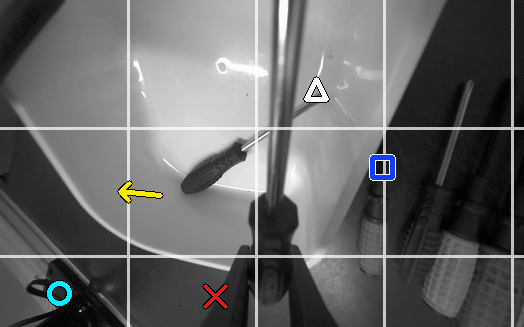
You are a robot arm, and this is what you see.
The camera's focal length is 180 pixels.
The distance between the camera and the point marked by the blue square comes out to 14.8 centimetres.
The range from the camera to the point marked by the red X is 21.4 centimetres.
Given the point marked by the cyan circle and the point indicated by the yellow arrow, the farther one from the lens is the point marked by the cyan circle.
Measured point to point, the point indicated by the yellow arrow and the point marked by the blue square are 20.3 centimetres apart.
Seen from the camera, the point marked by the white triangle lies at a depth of 13.6 centimetres.
